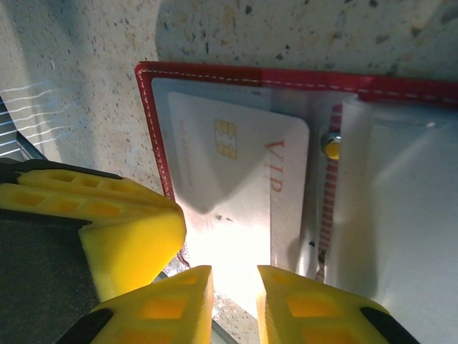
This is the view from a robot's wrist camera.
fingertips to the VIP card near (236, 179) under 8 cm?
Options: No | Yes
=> Yes
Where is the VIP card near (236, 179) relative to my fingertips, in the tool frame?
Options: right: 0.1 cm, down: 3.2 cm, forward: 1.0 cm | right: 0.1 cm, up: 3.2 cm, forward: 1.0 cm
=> right: 0.1 cm, up: 3.2 cm, forward: 1.0 cm
